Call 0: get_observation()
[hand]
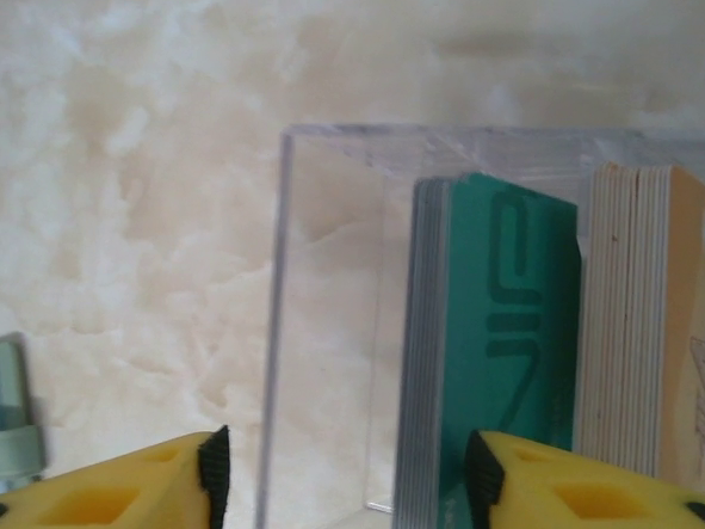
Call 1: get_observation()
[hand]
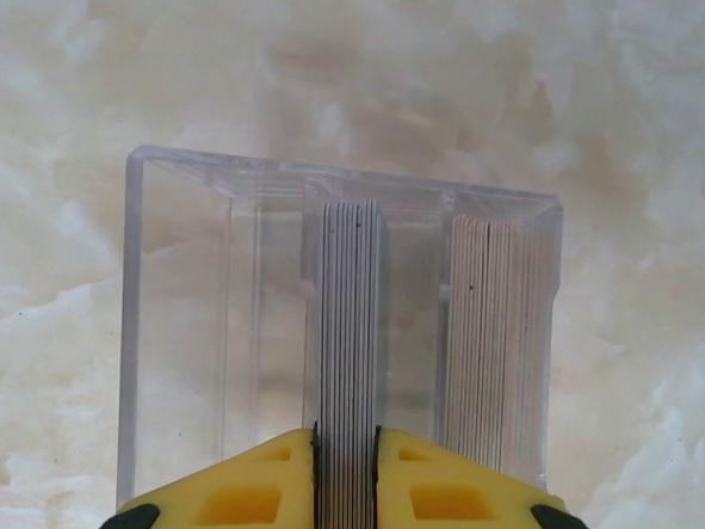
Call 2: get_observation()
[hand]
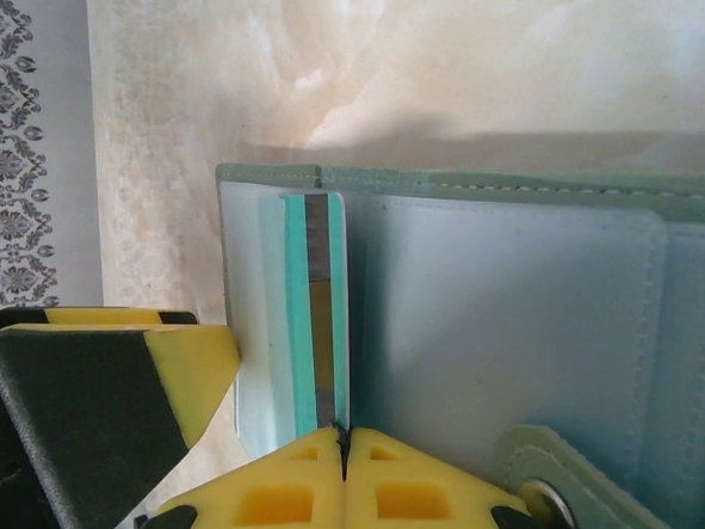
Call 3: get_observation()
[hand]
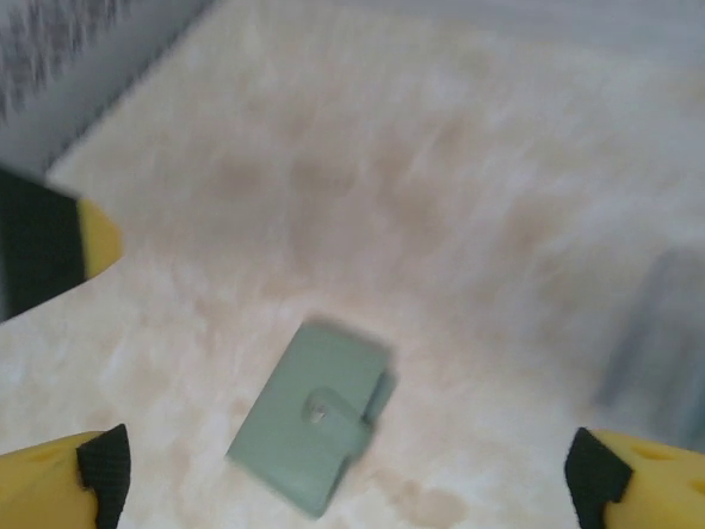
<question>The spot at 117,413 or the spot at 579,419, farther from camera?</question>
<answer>It's the spot at 117,413.</answer>
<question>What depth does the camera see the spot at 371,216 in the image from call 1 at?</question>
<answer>It's roughly 92 millimeters from the lens.</answer>
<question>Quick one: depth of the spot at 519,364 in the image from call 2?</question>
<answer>About 73 millimeters.</answer>
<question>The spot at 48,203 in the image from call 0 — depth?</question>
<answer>Roughly 221 millimeters.</answer>
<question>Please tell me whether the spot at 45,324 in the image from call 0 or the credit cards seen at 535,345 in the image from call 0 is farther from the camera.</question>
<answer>The spot at 45,324 in the image from call 0, it's more distant.</answer>
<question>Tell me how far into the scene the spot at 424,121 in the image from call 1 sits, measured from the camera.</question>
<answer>163 millimeters.</answer>
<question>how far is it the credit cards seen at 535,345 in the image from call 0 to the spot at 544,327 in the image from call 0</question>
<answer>The distance is about 6 millimeters.</answer>
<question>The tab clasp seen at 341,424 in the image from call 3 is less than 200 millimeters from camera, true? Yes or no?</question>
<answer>no</answer>
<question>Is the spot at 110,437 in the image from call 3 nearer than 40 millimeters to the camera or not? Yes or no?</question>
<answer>no</answer>
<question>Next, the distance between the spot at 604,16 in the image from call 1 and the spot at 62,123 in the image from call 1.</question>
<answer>My estimate is 191 millimeters.</answer>
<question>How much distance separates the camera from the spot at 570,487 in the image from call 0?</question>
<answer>The depth is 69 millimeters.</answer>
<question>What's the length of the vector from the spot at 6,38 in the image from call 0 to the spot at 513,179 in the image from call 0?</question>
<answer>Roughly 261 millimeters.</answer>
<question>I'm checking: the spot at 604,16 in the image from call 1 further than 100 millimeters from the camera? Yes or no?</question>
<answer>yes</answer>
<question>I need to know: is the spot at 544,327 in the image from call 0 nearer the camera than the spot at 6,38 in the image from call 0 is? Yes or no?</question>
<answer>yes</answer>
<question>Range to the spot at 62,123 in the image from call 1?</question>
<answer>Somewhere near 141 millimeters.</answer>
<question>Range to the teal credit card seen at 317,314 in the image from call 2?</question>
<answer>The teal credit card seen at 317,314 in the image from call 2 sits about 98 millimeters away.</answer>
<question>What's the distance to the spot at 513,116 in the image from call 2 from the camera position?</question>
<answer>That's 78 millimeters.</answer>
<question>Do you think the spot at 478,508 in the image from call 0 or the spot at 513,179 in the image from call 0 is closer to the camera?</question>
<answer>The spot at 478,508 in the image from call 0, it seems.</answer>
